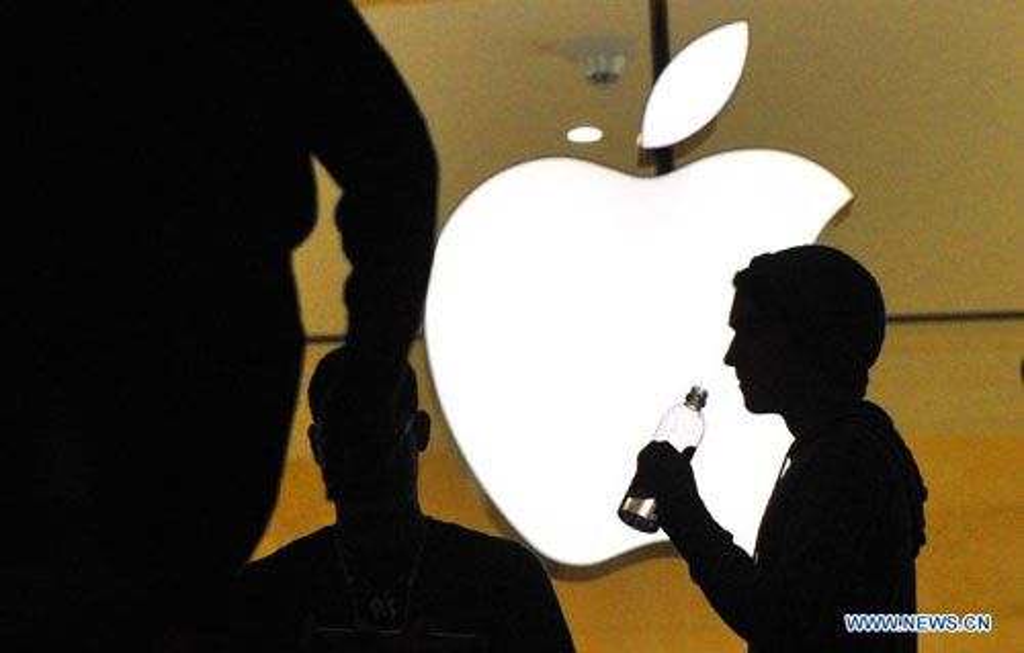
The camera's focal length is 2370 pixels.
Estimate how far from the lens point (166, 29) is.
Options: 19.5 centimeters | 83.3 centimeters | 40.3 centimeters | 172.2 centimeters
172.2 centimeters
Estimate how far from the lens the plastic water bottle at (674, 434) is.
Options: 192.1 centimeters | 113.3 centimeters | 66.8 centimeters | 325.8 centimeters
325.8 centimeters
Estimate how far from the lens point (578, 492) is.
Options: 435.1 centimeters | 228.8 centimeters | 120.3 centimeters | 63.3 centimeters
435.1 centimeters
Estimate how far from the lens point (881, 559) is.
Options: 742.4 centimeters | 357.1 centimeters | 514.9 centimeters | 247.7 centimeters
247.7 centimeters
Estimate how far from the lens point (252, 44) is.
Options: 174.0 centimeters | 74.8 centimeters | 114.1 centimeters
174.0 centimeters
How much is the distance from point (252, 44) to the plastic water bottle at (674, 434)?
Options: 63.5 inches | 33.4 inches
63.5 inches
